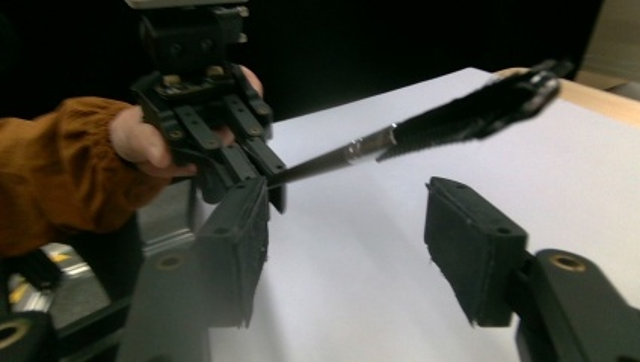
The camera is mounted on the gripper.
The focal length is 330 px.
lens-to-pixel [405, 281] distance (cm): 25.7
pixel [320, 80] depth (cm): 82.3
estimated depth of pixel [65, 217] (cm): 29.8
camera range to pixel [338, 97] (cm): 85.9
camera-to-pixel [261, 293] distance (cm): 27.3
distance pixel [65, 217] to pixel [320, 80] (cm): 64.2
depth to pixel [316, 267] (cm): 28.5
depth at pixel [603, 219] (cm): 26.8
